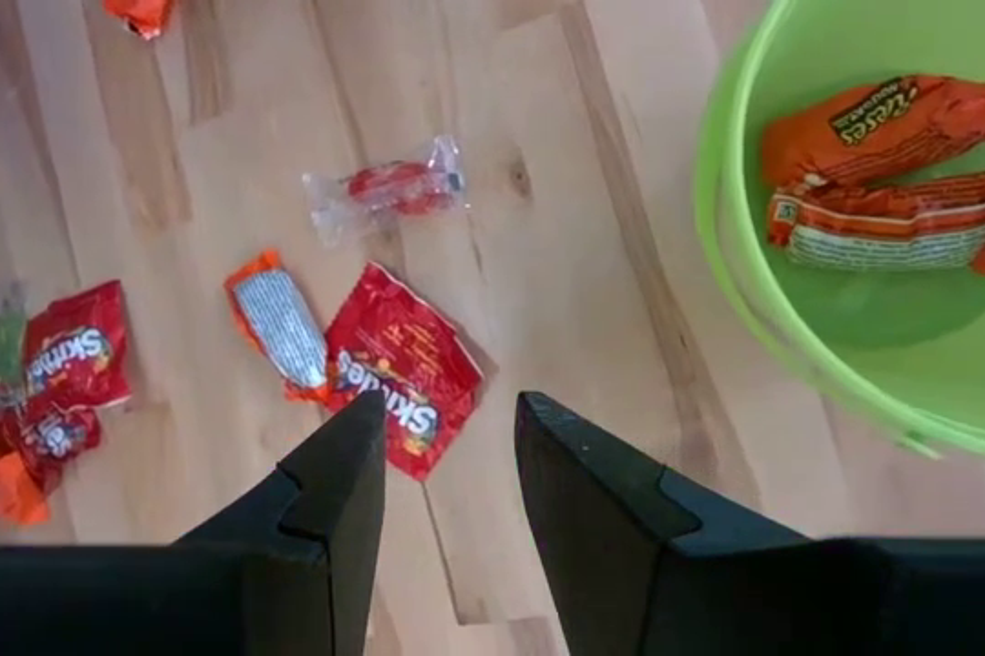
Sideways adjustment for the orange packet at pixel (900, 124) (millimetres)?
164 mm to the right
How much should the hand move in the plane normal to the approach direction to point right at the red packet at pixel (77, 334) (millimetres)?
199 mm to the left / 67 mm down
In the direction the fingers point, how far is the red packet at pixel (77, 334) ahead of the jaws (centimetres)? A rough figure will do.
21 cm
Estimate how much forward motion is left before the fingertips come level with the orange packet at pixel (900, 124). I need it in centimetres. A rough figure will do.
13 cm
